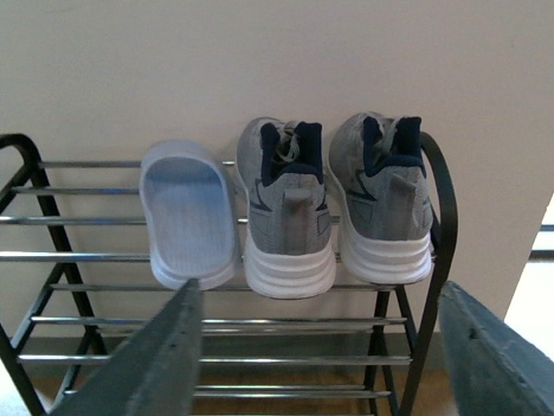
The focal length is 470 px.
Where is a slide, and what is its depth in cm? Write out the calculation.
Pixel: (188, 213)
Endpoints: (146, 221), (235, 207)
Size in the image = sqrt((235 - 146)**2 + (221 - 207)**2) = 90 px
Real size ~ 8.9 cm
Distance = focal length * real size / size in the image = 470 * 8.9 / 90 = 46.5 cm
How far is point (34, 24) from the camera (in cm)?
52.2
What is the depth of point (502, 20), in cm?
52.8
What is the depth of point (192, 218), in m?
0.480
